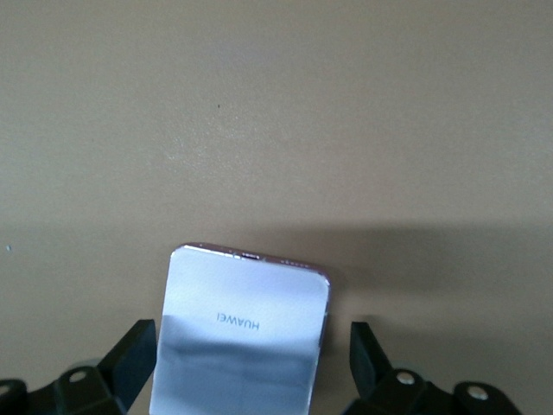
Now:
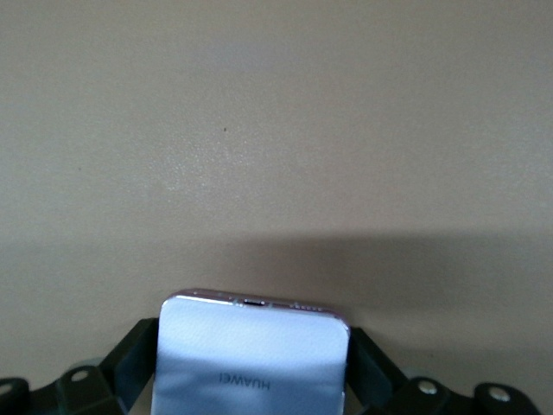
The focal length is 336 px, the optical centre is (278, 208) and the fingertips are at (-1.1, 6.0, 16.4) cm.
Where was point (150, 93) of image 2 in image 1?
[153, 73]
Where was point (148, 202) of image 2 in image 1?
[151, 170]
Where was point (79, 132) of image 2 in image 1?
[92, 107]
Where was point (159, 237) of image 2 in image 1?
[161, 200]
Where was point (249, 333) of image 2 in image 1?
[244, 281]
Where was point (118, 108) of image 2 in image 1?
[125, 86]
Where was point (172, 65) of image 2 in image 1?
[173, 47]
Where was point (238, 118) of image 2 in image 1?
[231, 96]
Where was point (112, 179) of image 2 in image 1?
[120, 149]
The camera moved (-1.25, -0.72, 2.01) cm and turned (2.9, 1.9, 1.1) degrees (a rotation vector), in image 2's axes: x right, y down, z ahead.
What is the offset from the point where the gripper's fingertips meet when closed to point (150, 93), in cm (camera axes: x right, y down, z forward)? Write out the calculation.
Match in image 1: (153, 73)
Lens distortion: small
Corrected for the turn = (153, 73) rotated by (-2.9, -1.9, -1.1) degrees = (140, 93)
Parallax in x = 140 − 150 = -10 px
Pixels from centre = 140 − 278 = -138 px
Depth = (focal length × move right − pixels from centre × move ahead) / parallax = (336 × (-1.25) − (-138) × 2.01) / (-10) = (-420 − (-277.38)) / (-10) = -142.62 / (-10) = 14.3 cm
Right of the camera = (x − centre x) × depth / focal length = (150 − 278) × 14.3 / 336 = -5.4 cm
Down from the camera = (y − centre y) × depth / focal length = (93 − 208) × 14.3 / 336 = -4.9 cm
From the fingertips = (right, down, depth) − fingertips = (-5.4, -4.9, 14.3) − (-1.1, 6.0, 16.4) = (-4.3, -10.9, -2.1) cm
Between the fingers? no
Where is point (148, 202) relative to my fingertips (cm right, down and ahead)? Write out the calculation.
Match in image 1: (151, 170)
Lens distortion: small
Corrected for the turn = (151, 170) rotated by (-2.9, -1.9, -1.1) degrees = (138, 189)
Parallax in y = 189 − 202 = -13 px
Pixels from centre = 189 − 208 = -19 px
Depth = (focal length × move down − pixels from centre × move ahead) / parallax = (336 × (-0.72) − (-19) × 2.01) / (-13) = (-241.92 − (-38.19)) / (-13) = -203.73 / (-13) = 15.7 cm
Right of the camera = (x − centre x) × depth / focal length = (148 − 278) × 15.7 / 336 = -6.1 cm
Down from the camera = (y − centre y) × depth / focal length = (202 − 208) × 15.7 / 336 = -0.3 cm
From the fingertips = (right, down, depth) − fingertips = (-6.1, -0.3, 15.7) − (-1.1, 6.0, 16.4) = (-5.0, -6.3, -0.7) cm
Between the fingers? no
